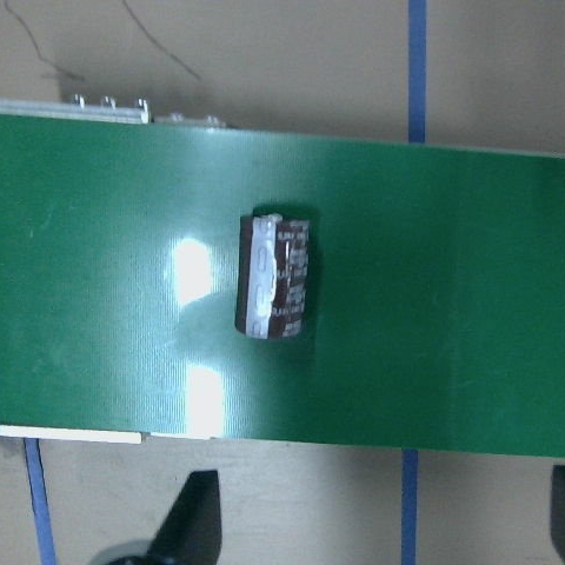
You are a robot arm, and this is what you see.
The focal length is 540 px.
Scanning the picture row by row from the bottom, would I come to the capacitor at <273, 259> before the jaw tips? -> no
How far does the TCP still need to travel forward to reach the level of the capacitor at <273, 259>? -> 8.3 centimeters
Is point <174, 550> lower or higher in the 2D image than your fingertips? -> lower
